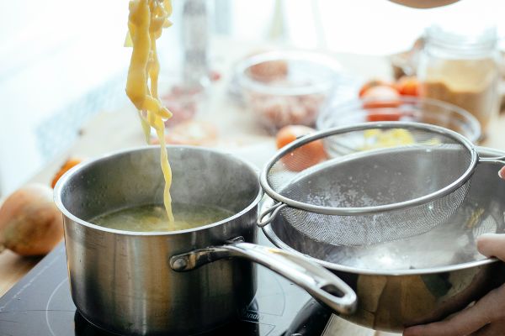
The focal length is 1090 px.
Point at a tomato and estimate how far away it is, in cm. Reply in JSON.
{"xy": [302, 152], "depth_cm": 106.3}
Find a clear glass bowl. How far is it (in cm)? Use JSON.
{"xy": [401, 113], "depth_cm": 145.6}
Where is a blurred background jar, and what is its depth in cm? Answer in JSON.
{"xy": [461, 70], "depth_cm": 142.0}
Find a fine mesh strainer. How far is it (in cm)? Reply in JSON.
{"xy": [376, 182], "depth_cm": 107.4}
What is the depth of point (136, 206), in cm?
105.1
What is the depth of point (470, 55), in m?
1.407
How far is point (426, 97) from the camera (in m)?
1.448
